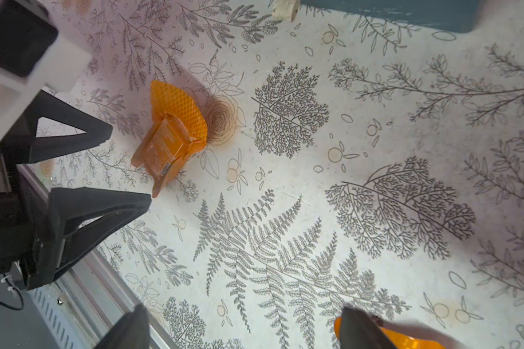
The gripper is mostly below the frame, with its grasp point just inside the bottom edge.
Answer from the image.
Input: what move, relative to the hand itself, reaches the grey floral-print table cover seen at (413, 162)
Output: The grey floral-print table cover seen at (413, 162) is 9.6 centimetres to the right, 1.3 centimetres up and 8.9 centimetres forward.
